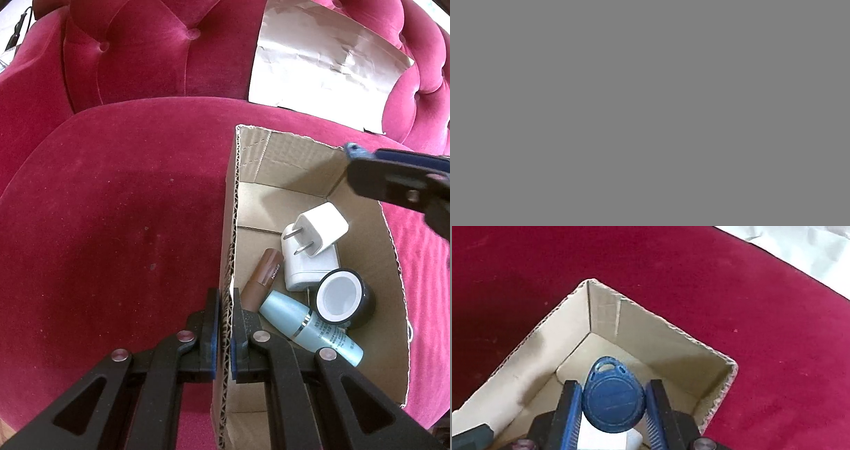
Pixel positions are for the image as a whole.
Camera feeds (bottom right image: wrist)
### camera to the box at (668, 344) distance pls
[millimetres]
The box at (668, 344) sits about 205 millimetres away.

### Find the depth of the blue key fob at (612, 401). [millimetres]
105 millimetres from the camera.

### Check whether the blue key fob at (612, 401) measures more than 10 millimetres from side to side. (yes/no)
Yes.

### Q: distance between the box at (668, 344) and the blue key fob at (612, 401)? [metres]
That's roughly 0.107 metres.

